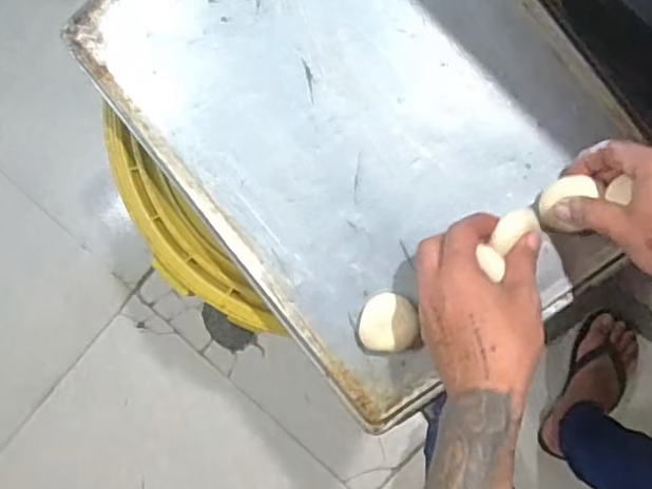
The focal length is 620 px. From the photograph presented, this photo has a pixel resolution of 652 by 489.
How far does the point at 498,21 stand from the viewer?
494 millimetres

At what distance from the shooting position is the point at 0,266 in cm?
119.1

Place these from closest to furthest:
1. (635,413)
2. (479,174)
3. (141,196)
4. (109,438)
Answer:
1. (479,174)
2. (141,196)
3. (635,413)
4. (109,438)

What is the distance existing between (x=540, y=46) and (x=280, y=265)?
0.279 m

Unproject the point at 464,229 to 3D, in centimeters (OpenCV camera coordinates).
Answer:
(10.0, -1.1, 44.9)

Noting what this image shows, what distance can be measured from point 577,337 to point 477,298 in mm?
748

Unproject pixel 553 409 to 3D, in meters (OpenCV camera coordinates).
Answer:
(0.385, 0.280, 1.053)

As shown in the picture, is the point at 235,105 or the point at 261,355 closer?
the point at 235,105

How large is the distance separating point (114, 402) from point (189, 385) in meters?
0.153

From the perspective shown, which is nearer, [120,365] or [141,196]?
[141,196]

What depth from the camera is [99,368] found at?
1173 mm

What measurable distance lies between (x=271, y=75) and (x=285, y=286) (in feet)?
0.597

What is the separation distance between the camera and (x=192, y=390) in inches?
46.06

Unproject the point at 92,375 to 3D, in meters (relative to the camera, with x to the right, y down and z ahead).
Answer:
(-0.442, 0.248, 1.176)

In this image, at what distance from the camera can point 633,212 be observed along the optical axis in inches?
16.67

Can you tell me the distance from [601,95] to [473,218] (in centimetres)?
15.3

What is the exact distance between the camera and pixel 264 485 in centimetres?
119.1

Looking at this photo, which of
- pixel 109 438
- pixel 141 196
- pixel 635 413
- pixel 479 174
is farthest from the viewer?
pixel 109 438

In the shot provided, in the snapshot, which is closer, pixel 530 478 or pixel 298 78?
pixel 298 78

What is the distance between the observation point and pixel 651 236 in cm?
41.0

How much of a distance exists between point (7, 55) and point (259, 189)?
0.822m

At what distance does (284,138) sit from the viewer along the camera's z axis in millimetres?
535

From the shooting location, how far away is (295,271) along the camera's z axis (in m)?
0.546
